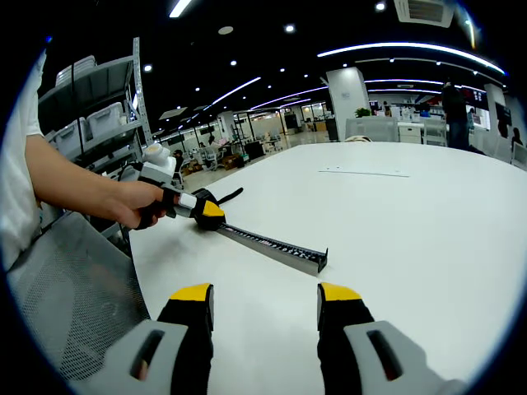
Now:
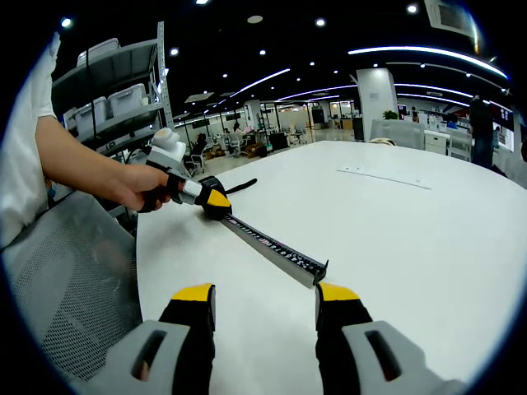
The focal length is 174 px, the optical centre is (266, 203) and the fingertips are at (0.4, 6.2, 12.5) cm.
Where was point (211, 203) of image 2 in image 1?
[206, 214]
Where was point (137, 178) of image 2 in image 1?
[133, 194]
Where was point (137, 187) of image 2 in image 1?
[134, 204]
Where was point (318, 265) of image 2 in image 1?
[319, 254]
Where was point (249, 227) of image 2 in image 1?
[247, 232]
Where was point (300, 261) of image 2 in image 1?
[302, 254]
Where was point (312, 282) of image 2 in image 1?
[316, 270]
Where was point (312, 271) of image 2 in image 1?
[315, 259]
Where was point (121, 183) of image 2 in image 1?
[118, 201]
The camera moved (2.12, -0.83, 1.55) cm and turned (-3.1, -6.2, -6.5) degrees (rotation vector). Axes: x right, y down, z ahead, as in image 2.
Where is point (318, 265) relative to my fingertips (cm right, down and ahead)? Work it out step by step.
In image 1: (319, 254)
Lens distortion: small
With the camera's turn undone = (319, 254) rotated by (3.1, 6.2, 6.5) degrees = (333, 253)
Parallax in x = 333 - 318 = 15 px
Pixels from centre = 333 - 266 = 67 px
Depth = (focal length · move right - pixels from centre · move ahead) / parallax = (174 · 2.12 - 67 · 1.55) / 15 = (368.88 - 103.85) / 15 = 265.03 / 15 = 17.7 cm
Right of the camera ≈ 5.7 cm
Down from the camera ≈ 6.8 cm
From the fingertips = (right, down, depth) - fingertips = (5.7, 6.8, 17.7) - (0.4, 6.2, 12.5) = (5.3, 0.6, 5.2) cm
Between the fingers? no
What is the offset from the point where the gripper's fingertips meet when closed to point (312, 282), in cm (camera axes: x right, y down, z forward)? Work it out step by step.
In image 1: (316, 270)
Lens distortion: small
With the camera's turn undone = (316, 270) rotated by (3.1, 6.2, 6.5) degrees = (328, 268)
Parallax in x = 328 - 312 = 16 px
Pixels from centre = 328 - 266 = 62 px
Depth = (focal length · move right - pixels from centre · move ahead) / parallax = (174 · 2.12 - 62 · 1.55) / 16 = (368.88 - 96.1) / 16 = 272.78 / 16 = 17.0 cm
Right of the camera ≈ 5.0 cm
Down from the camera ≈ 8.5 cm
From the fingertips = (right, down, depth) - fingertips = (5.0, 8.5, 17.0) - (0.4, 6.2, 12.5) = (4.6, 2.3, 4.5) cm
Between the fingers? no
